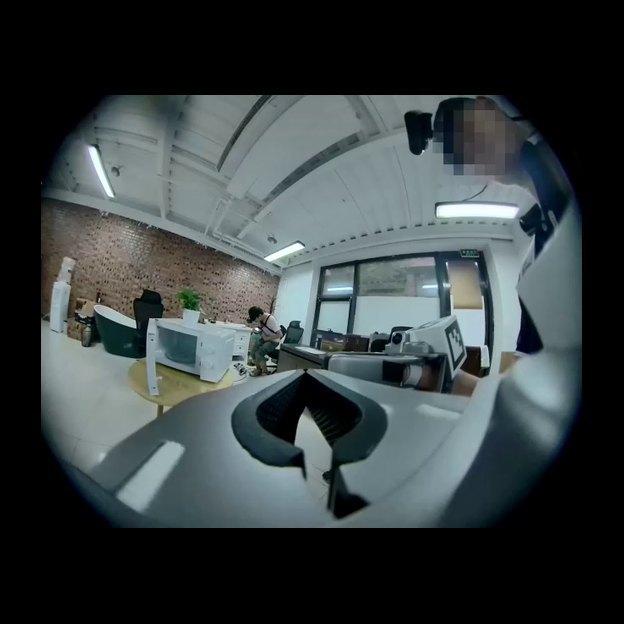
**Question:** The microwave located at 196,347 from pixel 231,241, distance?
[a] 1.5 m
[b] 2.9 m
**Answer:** [b]

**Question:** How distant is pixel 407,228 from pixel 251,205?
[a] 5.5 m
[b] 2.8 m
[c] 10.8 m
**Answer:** [b]

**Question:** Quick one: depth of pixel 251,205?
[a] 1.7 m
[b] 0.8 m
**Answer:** [a]

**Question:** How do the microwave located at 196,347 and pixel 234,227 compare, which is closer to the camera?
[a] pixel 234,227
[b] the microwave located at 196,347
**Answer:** [b]

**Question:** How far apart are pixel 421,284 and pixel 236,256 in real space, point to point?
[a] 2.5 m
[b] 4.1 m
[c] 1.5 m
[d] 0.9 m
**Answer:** [b]

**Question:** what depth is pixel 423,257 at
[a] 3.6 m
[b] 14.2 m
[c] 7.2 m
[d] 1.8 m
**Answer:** [d]

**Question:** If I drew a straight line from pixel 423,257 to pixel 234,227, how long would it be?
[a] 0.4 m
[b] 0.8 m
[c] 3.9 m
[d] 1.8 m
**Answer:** [c]

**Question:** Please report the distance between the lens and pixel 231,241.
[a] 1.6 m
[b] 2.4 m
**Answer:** [b]

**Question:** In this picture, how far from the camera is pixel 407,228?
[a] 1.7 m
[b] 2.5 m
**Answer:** [a]

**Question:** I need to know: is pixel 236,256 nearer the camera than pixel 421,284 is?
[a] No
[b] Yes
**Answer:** [a]

